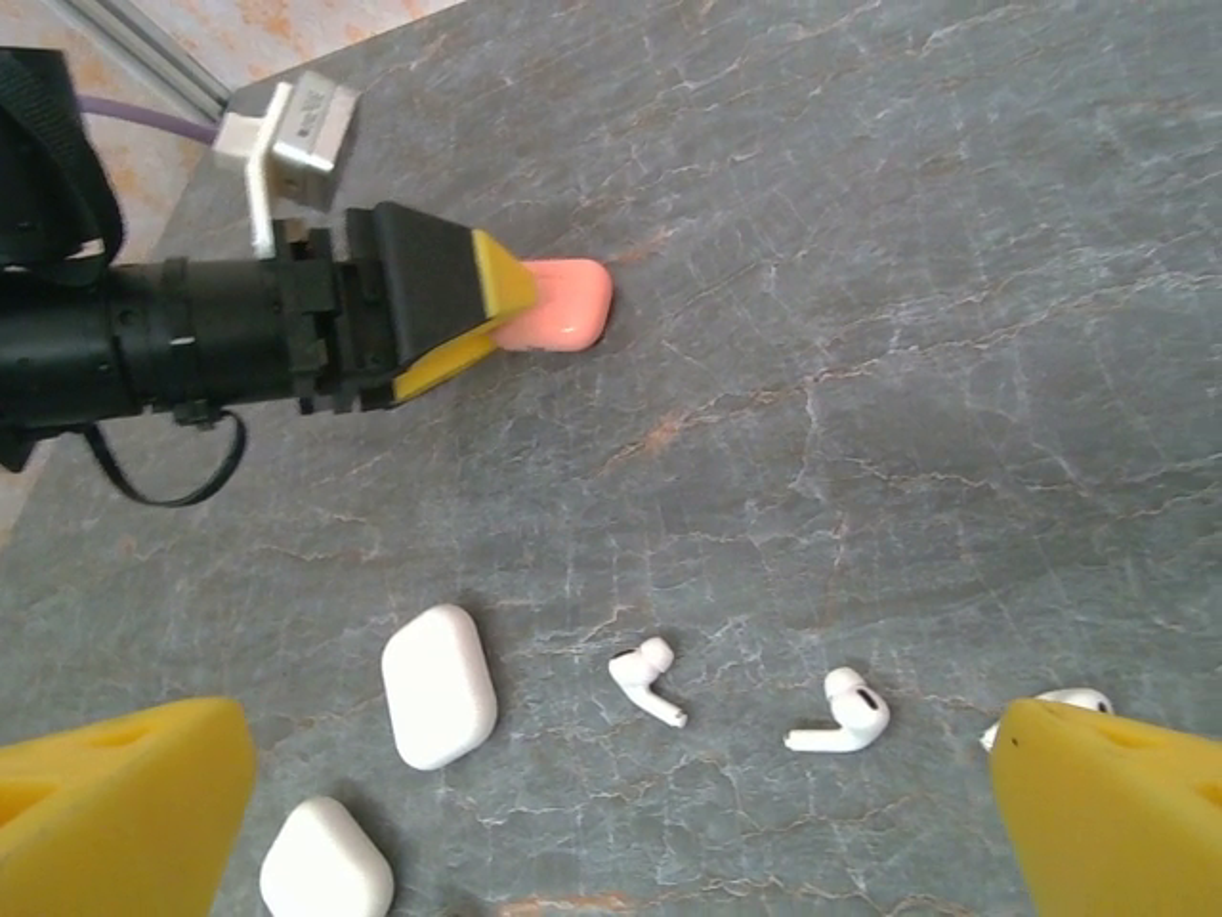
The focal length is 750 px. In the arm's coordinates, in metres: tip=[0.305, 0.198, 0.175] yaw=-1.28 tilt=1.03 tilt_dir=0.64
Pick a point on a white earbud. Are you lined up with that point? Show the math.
White earbud: at (863, 715)
Going straight down, the gripper lands at: (890, 796)
Gap right in the picture ≈ -0.002 m
Gap up in the picture ≈ 0.021 m
Picture right, in the arm's axes = (cos(yaw), sin(yaw)) = (cos(-1.28), sin(-1.28)) = (0.287, -0.958)
Picture up, in the arm's axes = (-sin(yaw), cos(yaw)) = (0.958, 0.287)
Move = gap right × picture right + gap up × picture up = -0.002 × (0.287, -0.958) + 0.021 × (0.958, 0.287) = (0.020, 0.008) m
New position = tip + move = (0.305, 0.198) + (0.020, 0.008) = (0.325, 0.206) m
Distance to move = √(0.020² + 0.008²) = 0.022 m
Lined up (within 0.02 m)? 0.022 ≥ 0.02, so no
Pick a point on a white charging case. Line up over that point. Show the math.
White charging case: at (434, 667)
Going straight down, the gripper lands at: (890, 796)
Gap right in the picture ≈ -0.161 m
Gap up in the picture ≈ 0.049 m
Picture right, in the arm's axes = (cos(yaw), sin(yaw)) = (cos(-1.28), sin(-1.28)) = (0.287, -0.958)
Picture up, in the arm's axes = (-sin(yaw), cos(yaw)) = (0.958, 0.287)
Move = gap right × picture right + gap up × picture up = -0.161 × (0.287, -0.958) + 0.049 × (0.958, 0.287) = (0.001, 0.168) m
New position = tip + move = (0.305, 0.198) + (0.001, 0.168) = (0.306, 0.366) m
Distance to move = √(0.001² + 0.168²) = 0.168 m
Lined up to begin with (within 0.02 m)? 0.168 ≥ 0.02, so no
